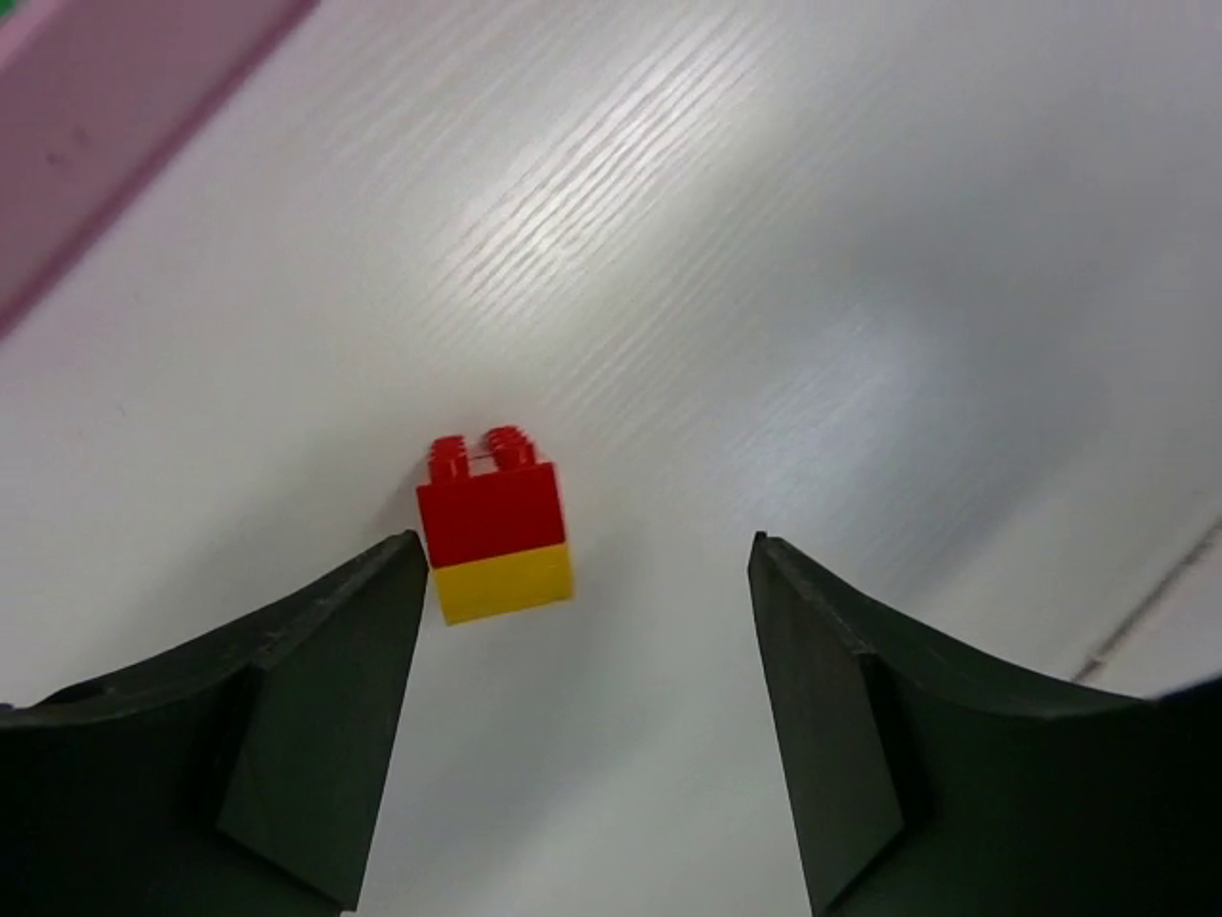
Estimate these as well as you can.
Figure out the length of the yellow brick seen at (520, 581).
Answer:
3.1 cm
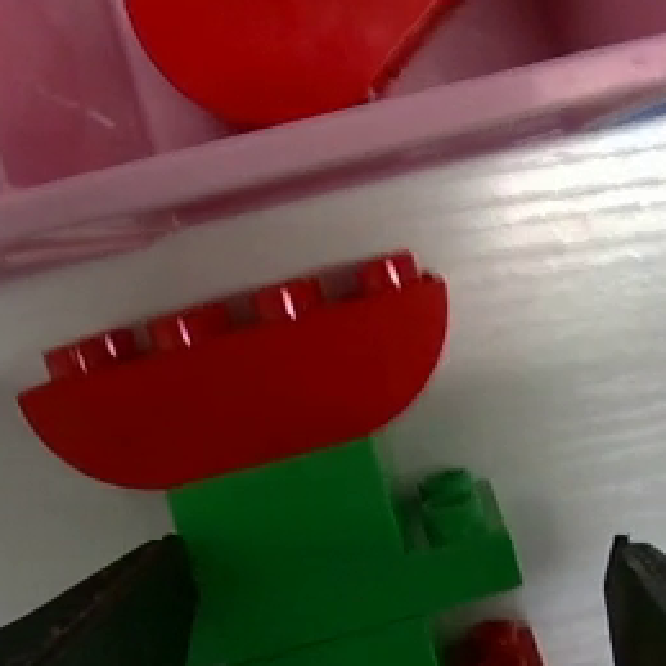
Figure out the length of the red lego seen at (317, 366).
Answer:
5.9 cm
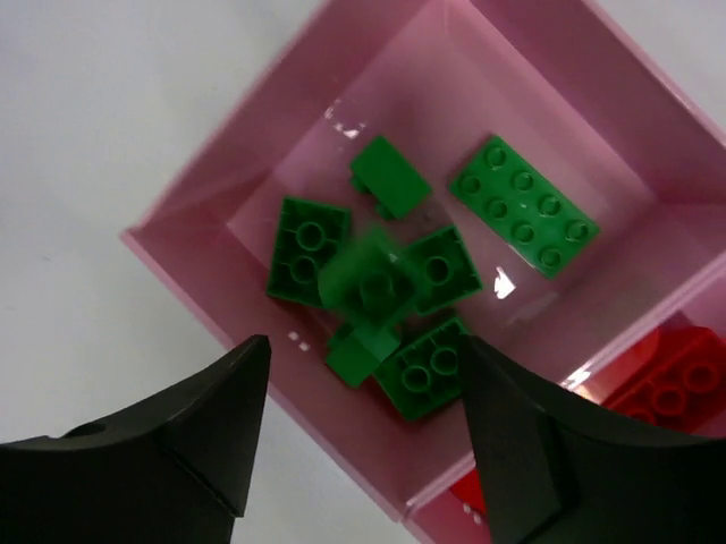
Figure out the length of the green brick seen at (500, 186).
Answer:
6.3 cm
